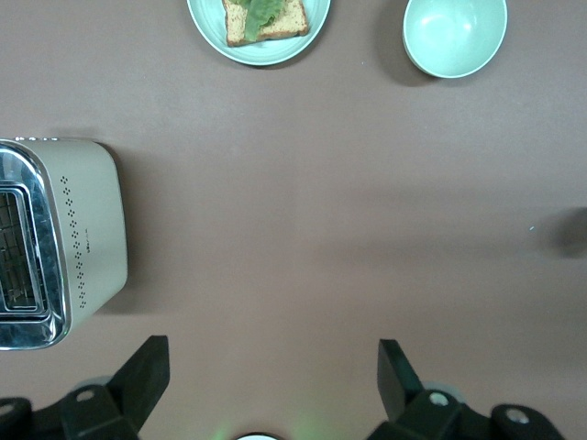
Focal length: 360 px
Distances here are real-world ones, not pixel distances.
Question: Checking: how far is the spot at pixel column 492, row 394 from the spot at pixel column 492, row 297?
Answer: 196 millimetres

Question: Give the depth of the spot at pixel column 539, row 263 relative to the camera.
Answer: 594 millimetres

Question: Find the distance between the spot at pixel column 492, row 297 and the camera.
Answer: 608 millimetres

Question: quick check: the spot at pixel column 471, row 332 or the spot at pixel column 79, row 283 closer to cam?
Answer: the spot at pixel column 79, row 283

